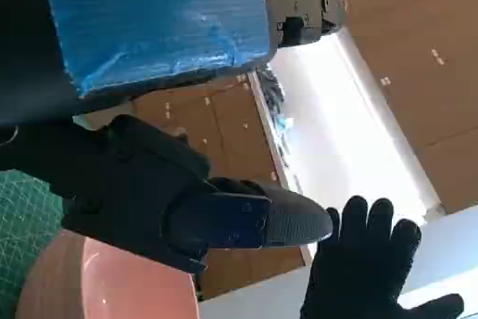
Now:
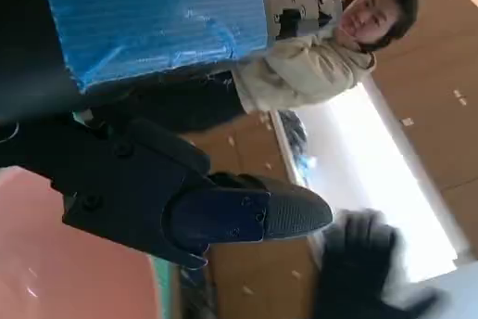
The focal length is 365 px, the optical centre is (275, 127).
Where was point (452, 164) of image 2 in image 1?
[427, 123]
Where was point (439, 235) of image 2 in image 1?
[412, 191]
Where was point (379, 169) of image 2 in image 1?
[356, 128]
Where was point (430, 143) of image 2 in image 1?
[406, 102]
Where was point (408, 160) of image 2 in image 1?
[384, 120]
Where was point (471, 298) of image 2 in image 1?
[442, 250]
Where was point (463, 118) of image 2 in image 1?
[440, 77]
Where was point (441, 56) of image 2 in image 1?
[420, 14]
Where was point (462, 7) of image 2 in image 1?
out of view
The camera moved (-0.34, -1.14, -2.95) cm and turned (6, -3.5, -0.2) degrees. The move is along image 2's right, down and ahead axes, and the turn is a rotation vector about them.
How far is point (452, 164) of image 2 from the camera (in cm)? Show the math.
In image 1: (427, 123)
Lens distortion: small
With the camera's turn undone = (427, 123) rotated by (-6, 3.5, 0.2) degrees = (455, 162)
Disparity in x = 455 − 452 = 3 px, too small to triangulate
Estimated depth ≈ 182.2 cm
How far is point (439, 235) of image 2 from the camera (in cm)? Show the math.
In image 1: (412, 191)
Lens distortion: small
With the camera's turn undone = (412, 191) rotated by (-6, 3.5, 0.2) degrees = (442, 234)
Disparity in x = 442 − 439 = 3 px, too small to triangulate
Estimated depth ≈ 184.3 cm
